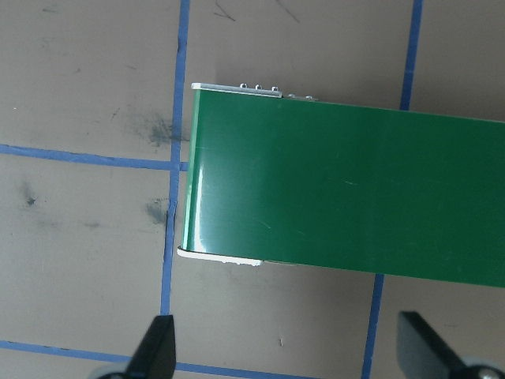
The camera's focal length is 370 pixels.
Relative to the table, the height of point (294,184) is 7.0 cm.
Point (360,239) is 7.1 cm above the table.
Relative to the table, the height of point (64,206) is 0.0 cm.
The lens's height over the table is 40.1 cm.
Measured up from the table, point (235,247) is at 7.1 cm.
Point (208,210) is 7.0 cm above the table.
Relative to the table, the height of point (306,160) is 6.9 cm.
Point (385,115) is 7.0 cm above the table.
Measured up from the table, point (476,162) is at 6.9 cm.
